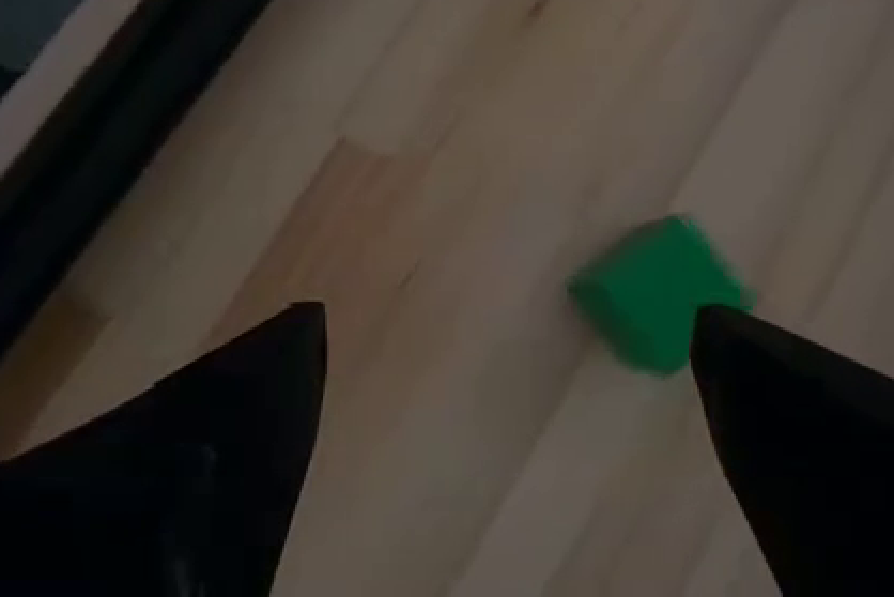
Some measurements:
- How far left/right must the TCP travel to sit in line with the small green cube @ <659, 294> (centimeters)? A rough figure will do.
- It comes to 4 centimeters to the right.
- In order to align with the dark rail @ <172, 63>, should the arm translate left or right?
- That's left.
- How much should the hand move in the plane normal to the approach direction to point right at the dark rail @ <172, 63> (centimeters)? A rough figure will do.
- You'd move 8 centimeters to the left and 3 centimeters up.
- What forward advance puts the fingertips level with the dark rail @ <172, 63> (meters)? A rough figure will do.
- About 0.08 meters, forward only.
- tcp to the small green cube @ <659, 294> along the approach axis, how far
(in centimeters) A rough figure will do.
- The small green cube @ <659, 294>: 6 centimeters.
